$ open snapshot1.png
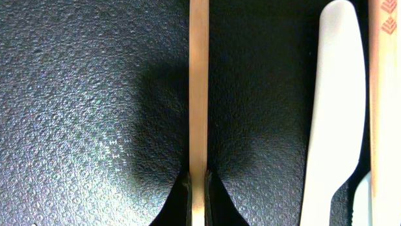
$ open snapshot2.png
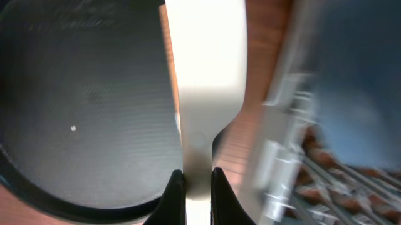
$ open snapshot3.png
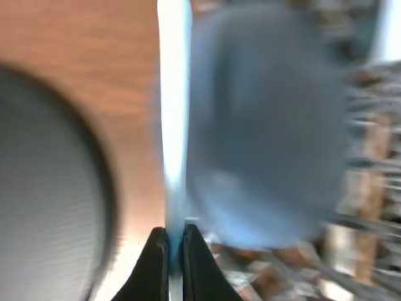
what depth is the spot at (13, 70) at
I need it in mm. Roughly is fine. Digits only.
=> 293
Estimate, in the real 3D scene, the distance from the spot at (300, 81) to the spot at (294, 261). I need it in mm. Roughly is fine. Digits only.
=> 202
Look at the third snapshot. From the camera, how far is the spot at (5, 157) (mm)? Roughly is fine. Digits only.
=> 281
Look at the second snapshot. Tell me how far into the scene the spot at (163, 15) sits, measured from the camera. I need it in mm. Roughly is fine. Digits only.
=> 262
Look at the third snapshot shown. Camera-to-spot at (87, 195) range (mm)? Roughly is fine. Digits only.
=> 289
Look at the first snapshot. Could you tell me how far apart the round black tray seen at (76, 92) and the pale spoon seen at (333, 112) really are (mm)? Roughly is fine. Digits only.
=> 111
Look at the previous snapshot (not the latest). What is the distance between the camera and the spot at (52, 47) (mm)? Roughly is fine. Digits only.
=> 272
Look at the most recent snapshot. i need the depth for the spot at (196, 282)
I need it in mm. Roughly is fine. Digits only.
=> 63
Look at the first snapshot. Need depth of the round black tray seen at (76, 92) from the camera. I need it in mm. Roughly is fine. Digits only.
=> 88
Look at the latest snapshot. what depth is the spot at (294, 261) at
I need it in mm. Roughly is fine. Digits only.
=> 308
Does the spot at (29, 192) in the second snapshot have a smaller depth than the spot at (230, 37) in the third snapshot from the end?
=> No
